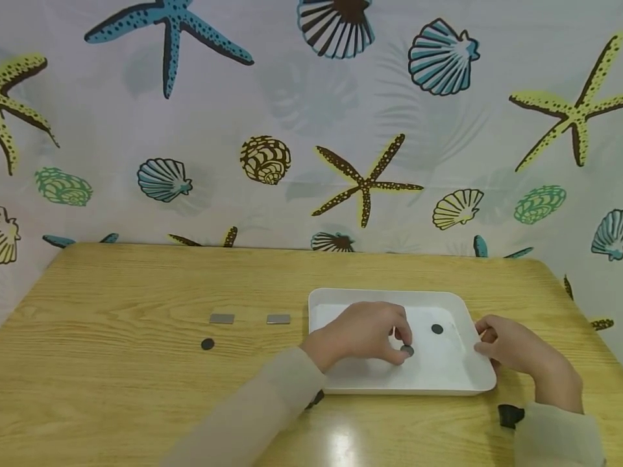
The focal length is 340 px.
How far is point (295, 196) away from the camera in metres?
0.623

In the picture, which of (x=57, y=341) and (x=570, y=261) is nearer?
(x=57, y=341)

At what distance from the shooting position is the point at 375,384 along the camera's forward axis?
0.506m

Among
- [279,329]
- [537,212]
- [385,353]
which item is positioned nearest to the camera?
[385,353]

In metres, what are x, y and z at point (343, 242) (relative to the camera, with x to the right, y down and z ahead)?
(0.065, 0.020, 0.706)

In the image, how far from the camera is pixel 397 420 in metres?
0.473

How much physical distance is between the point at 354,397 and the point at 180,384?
0.249m

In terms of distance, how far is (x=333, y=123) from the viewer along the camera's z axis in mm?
516

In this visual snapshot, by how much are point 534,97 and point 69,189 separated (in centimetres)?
76.0

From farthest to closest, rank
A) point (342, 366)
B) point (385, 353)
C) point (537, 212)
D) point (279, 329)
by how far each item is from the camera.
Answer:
point (537, 212), point (279, 329), point (342, 366), point (385, 353)

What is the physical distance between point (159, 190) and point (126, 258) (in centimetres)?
19.4

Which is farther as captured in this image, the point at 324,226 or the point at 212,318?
the point at 324,226

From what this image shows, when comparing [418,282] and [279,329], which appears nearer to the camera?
[279,329]

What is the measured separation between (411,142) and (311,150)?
0.159 meters

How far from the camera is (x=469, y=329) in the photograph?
591 millimetres

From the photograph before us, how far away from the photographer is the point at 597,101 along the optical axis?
0.492 meters

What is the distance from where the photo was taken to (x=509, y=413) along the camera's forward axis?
0.429 metres

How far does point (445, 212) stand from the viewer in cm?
65.6

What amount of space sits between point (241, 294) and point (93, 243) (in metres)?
0.343

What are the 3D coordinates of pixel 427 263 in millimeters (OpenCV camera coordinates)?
(245, 71, 725)

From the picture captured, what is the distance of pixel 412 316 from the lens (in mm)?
609

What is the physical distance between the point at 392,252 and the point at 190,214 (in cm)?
41.8

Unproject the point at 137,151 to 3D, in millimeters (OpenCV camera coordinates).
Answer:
(-270, -142, 539)
